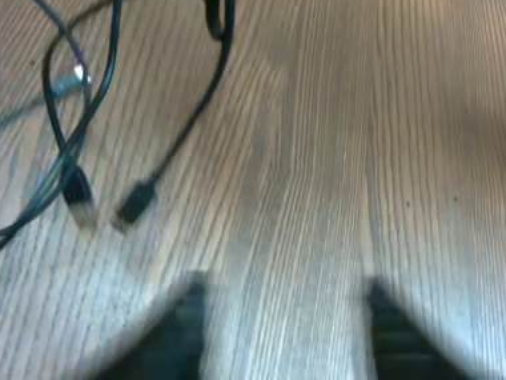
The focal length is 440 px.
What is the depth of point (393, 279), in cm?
37.0
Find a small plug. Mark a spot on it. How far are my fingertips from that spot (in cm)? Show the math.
Where the fingertips would meet: at (290, 294), depth ≈ 9.5 cm
Small plug: at (143, 194), depth ≈ 33.6 cm
Ahead = object depth − fingertip depth = 33.6 − 9.5 = 24.1 cm
Right of the fingertips ≈ -11.7 cm
Down from the fingertips ≈ 0.8 cm
Total distance = √(ahead² + right² + down²) = √(24.1² + (-11.7)² + 0.8²) = 26.8 cm
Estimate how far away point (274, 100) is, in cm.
41.0
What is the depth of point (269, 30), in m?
0.444
